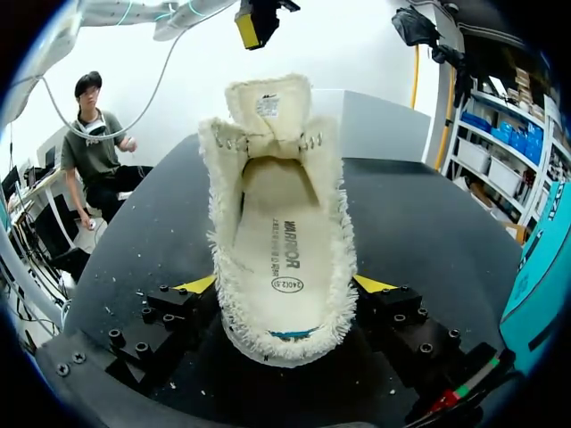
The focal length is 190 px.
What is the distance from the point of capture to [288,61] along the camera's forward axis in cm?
111.8

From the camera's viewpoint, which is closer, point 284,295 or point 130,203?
point 284,295

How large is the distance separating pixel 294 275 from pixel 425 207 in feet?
0.772

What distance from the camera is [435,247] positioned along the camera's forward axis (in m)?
0.156

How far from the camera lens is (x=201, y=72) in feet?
3.387

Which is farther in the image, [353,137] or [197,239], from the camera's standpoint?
[353,137]

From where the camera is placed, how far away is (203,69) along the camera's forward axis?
1.019 meters

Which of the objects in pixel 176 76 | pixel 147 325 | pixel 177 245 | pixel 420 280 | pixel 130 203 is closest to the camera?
pixel 147 325

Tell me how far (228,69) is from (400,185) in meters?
1.443

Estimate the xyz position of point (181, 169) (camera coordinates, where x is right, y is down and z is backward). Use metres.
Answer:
(-0.190, -0.077, -0.297)

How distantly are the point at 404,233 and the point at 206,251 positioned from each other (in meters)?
0.199

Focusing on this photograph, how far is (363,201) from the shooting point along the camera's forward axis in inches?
8.95

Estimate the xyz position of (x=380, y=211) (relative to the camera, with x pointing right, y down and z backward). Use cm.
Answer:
(11.3, -0.1, -20.9)

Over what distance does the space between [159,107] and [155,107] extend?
37 mm

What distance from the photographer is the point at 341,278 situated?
3.35 inches

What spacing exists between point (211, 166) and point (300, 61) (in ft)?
5.098

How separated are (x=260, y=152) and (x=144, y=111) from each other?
167.3 centimetres

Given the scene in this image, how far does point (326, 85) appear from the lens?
4.225 feet

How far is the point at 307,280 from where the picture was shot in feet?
0.343

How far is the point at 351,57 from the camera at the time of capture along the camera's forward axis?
1.141 metres

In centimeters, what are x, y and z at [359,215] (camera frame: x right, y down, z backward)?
(8.1, 0.3, -20.1)

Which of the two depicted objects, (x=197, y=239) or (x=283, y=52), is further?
(x=283, y=52)

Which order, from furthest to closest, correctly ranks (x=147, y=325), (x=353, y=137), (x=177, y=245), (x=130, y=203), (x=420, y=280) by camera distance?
(x=353, y=137) → (x=130, y=203) → (x=177, y=245) → (x=420, y=280) → (x=147, y=325)
